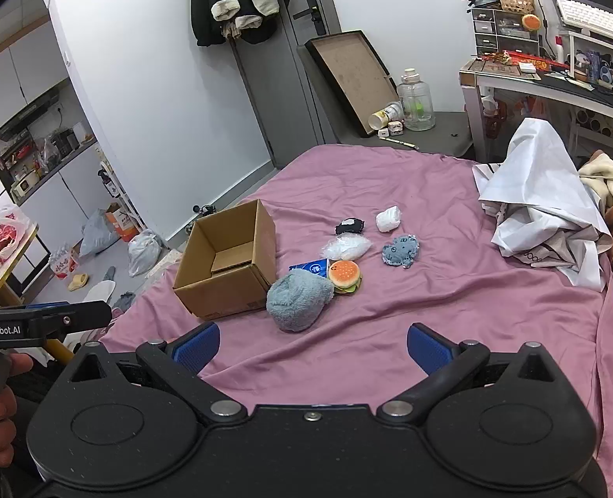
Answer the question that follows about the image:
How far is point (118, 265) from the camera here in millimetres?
1594

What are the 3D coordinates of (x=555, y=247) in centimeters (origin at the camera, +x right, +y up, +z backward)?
(38.7, 0.5, -33.3)

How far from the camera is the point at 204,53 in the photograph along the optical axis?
4.262ft

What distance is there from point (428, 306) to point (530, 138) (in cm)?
38.1

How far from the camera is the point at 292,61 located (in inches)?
50.29

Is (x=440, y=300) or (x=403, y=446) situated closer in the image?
(x=403, y=446)

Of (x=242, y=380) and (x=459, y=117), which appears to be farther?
(x=459, y=117)

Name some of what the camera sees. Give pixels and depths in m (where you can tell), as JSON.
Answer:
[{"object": "black pouch", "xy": [350, 226], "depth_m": 0.531}, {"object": "open cardboard box", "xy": [226, 266]}, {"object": "clear white bag", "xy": [347, 247]}, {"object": "white wad", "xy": [388, 219], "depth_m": 0.503}, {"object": "burger plush", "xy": [345, 275], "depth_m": 0.430}]

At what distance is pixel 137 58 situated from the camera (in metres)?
1.053

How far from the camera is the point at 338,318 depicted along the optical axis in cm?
38.7

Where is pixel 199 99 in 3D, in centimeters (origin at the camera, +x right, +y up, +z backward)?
(-60.3, 83.7, -141.0)

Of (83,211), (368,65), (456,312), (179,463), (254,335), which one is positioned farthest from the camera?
(83,211)

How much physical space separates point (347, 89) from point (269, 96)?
0.809 meters

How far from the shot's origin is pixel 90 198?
6.444 ft

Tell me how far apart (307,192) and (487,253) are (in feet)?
1.434

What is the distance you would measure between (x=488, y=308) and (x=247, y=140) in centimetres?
171.6

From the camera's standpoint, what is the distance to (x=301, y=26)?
42.88 inches

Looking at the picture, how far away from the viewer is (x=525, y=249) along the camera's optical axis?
14.19 inches
